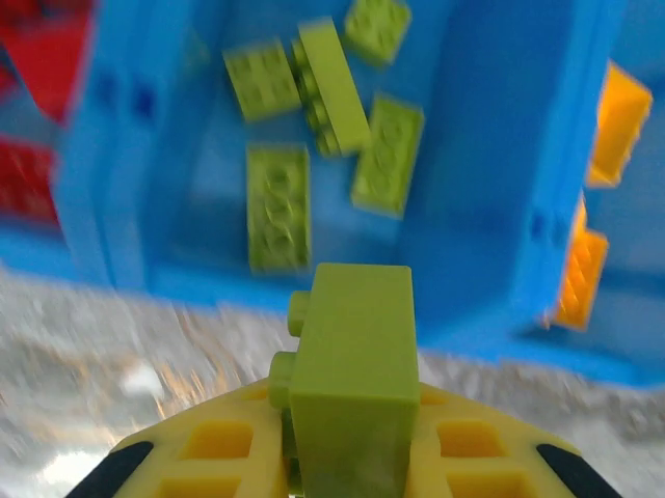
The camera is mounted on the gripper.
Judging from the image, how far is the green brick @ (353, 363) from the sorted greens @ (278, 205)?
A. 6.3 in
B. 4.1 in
A. 6.3 in
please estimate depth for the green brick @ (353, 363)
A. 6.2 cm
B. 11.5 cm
A. 6.2 cm
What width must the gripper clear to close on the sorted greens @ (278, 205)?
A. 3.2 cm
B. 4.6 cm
A. 3.2 cm
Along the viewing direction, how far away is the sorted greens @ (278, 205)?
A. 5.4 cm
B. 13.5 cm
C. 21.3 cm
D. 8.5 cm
C. 21.3 cm
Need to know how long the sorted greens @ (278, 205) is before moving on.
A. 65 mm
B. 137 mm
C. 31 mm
A. 65 mm
